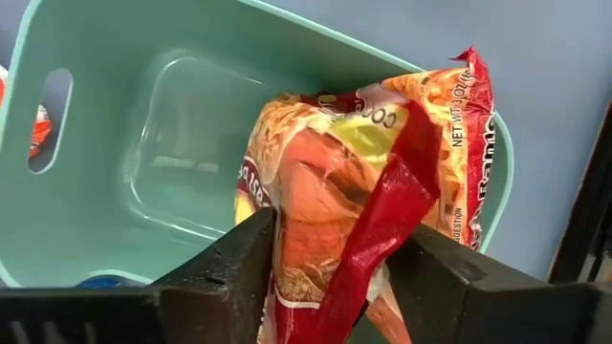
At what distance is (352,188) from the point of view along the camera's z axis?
8.5cm

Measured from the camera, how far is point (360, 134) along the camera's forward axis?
89 mm

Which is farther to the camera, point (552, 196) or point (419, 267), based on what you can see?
point (552, 196)

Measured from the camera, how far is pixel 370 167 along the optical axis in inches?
3.30

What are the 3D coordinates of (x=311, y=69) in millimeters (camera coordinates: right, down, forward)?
(6, -53, 165)

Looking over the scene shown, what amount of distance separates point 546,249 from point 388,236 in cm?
23.7

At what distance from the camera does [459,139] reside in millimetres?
88

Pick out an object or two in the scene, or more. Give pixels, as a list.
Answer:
- red packet [372, 182]

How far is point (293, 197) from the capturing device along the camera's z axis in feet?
0.28

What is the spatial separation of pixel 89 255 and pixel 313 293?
13.7 centimetres

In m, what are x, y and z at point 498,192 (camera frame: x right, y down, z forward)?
(0.089, 0.010, 0.140)

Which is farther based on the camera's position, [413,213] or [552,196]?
[552,196]

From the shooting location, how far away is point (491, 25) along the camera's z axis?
209mm

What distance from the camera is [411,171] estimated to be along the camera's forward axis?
7.4 centimetres

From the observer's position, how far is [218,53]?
0.20 meters

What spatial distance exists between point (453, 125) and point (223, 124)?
0.16 meters

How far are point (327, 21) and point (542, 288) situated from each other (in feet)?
0.65
